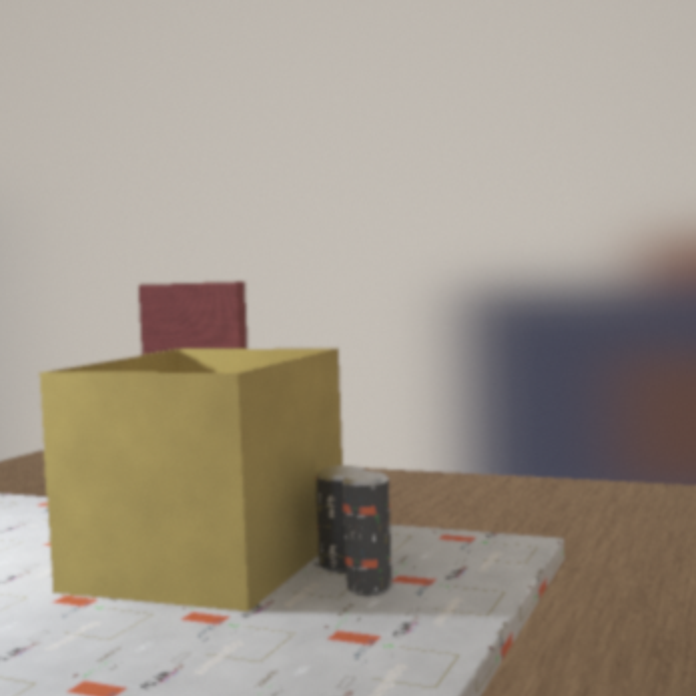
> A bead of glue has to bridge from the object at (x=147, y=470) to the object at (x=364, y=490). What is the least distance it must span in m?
0.081 metres
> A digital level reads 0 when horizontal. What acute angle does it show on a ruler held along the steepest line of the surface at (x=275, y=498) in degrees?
90 degrees
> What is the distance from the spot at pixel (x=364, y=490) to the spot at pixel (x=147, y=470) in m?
0.246 metres
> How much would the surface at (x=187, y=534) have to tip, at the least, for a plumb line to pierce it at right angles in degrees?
90 degrees
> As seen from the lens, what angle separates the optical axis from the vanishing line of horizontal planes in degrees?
5 degrees
